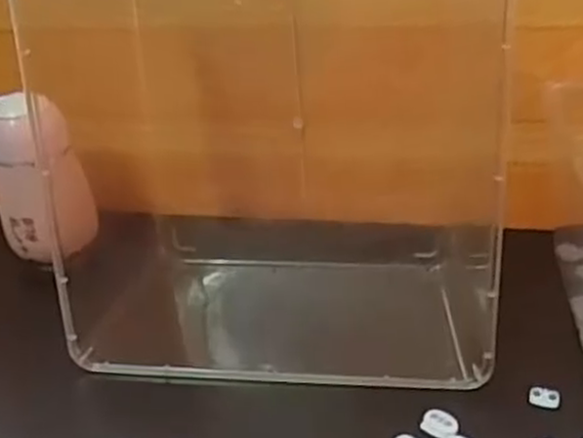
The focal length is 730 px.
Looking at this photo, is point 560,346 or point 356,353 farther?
point 356,353

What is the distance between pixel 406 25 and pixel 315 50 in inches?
3.23

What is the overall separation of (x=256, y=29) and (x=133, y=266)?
0.231 metres

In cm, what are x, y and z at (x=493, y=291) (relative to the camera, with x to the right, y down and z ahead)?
(13.1, 4.7, 46.9)

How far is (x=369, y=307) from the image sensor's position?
663 millimetres

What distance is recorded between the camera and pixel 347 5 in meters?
0.626

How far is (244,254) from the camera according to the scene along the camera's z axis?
2.172 feet

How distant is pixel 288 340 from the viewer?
2.210 feet

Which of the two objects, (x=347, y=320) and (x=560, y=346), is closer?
(x=560, y=346)

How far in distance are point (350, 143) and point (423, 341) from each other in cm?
19.3

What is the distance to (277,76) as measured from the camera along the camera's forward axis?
649mm

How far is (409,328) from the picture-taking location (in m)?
0.653

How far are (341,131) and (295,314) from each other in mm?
173

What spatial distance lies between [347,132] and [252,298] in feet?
0.576

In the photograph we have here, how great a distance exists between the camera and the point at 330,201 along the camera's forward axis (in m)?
0.706

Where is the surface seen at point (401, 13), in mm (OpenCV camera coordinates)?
(96, -178, 631)

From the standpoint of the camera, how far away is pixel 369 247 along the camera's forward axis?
0.655 meters

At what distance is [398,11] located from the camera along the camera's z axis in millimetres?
631

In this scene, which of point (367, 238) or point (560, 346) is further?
point (367, 238)

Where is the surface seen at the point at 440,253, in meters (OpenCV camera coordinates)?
(0.125, 0.029, 0.609)

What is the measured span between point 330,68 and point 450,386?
0.987 ft
